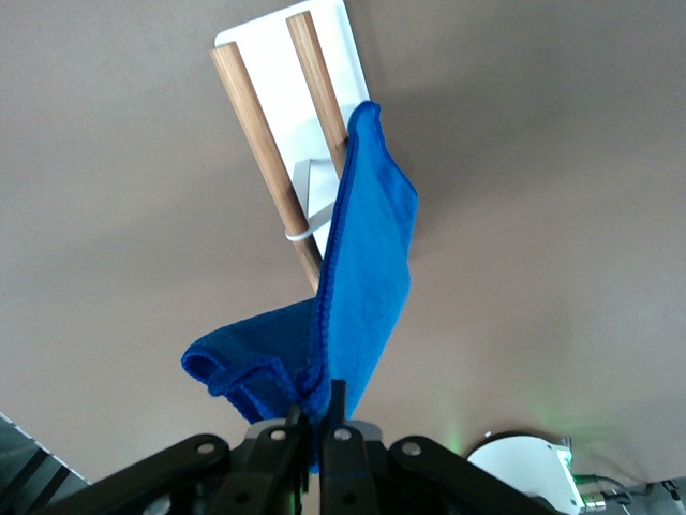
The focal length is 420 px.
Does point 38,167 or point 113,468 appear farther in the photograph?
point 113,468

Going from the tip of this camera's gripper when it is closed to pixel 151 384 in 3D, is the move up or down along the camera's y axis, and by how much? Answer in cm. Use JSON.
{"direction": "down", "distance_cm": 9.9}

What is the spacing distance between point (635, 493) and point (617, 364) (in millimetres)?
362

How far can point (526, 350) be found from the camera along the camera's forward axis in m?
0.538

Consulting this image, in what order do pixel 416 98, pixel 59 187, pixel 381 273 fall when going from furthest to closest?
1. pixel 59 187
2. pixel 416 98
3. pixel 381 273

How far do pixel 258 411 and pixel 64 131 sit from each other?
34.7 centimetres

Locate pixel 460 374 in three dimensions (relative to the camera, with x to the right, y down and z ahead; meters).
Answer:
(0.153, 0.152, 0.557)

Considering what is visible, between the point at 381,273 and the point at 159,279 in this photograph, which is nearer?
the point at 381,273

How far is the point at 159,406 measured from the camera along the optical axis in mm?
568

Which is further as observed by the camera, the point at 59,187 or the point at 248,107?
the point at 59,187

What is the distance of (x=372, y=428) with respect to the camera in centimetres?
13.0

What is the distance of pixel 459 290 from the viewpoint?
479 mm

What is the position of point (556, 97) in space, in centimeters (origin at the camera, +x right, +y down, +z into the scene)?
(18.6, -14.6, 36.5)

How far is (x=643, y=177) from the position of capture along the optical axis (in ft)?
1.346

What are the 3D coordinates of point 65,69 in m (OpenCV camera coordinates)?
(-0.229, -0.158, 0.337)

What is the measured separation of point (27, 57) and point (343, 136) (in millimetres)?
274

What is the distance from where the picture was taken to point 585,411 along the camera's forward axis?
613mm

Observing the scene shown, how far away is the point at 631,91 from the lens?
36.5 cm

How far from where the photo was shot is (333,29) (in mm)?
325

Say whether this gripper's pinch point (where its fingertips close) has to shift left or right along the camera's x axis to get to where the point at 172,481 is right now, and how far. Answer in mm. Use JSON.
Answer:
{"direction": "left", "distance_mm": 31}

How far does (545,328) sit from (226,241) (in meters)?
0.397

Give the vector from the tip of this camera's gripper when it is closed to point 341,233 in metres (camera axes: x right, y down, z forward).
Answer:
(0.008, -0.075, 0.025)

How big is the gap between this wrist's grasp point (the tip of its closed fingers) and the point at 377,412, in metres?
0.459

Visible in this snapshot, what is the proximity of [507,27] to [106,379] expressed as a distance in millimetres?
594

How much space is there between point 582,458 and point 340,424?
2.422ft

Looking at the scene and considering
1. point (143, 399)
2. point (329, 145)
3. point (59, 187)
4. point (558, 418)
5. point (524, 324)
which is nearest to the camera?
point (329, 145)

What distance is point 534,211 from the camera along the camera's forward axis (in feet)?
1.400
